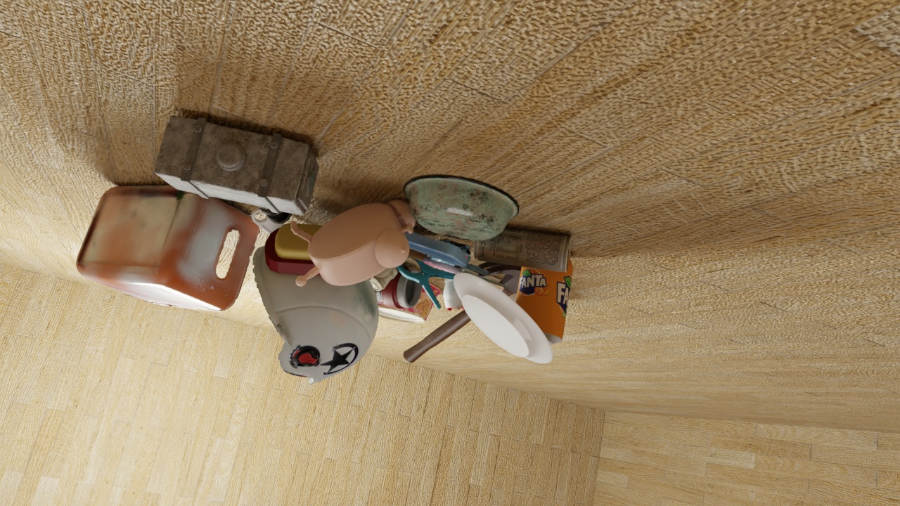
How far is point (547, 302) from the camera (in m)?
0.95
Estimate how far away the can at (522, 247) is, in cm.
93.4
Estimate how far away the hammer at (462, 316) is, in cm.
117.4
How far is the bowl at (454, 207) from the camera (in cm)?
86.6
